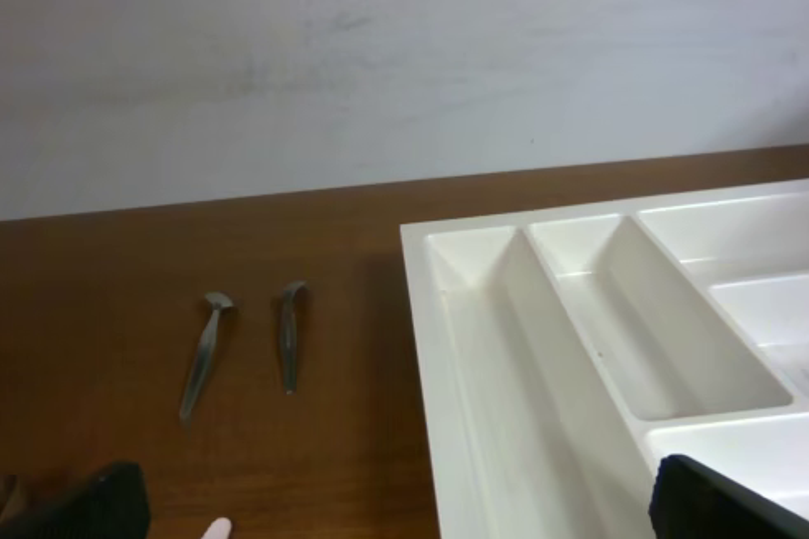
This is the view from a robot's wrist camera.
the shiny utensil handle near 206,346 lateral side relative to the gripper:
left
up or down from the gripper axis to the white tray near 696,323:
down
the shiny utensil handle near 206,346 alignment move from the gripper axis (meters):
0.146 left, 0.134 down
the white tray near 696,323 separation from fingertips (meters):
0.288
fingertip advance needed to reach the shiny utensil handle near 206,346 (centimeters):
26.8
